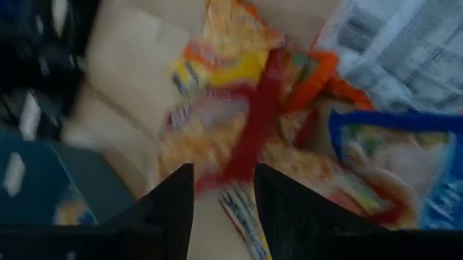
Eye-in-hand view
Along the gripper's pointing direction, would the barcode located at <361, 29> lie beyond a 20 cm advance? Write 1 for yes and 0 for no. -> 0
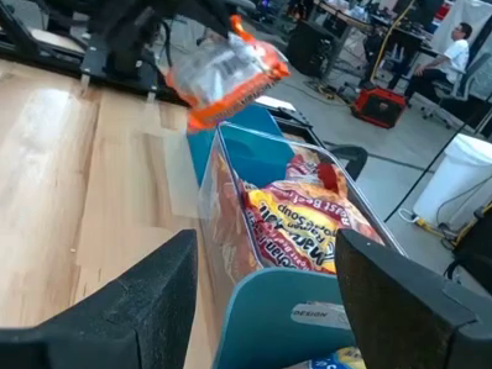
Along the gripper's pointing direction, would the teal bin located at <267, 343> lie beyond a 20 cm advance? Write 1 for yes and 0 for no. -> 0
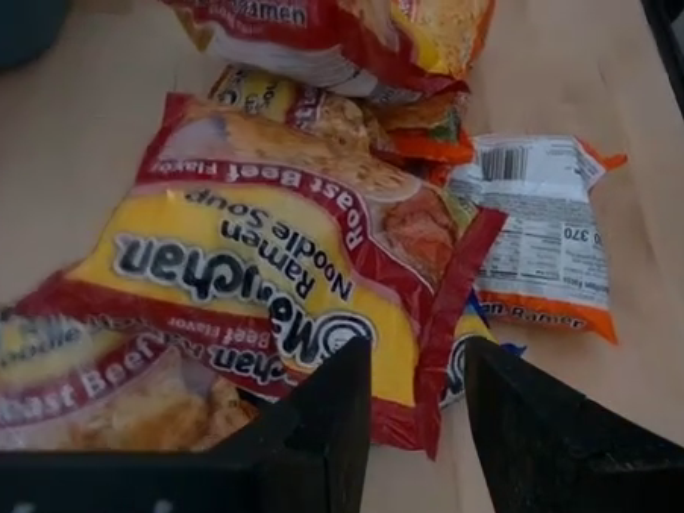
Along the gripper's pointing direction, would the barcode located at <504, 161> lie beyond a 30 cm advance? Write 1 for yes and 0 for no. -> 0
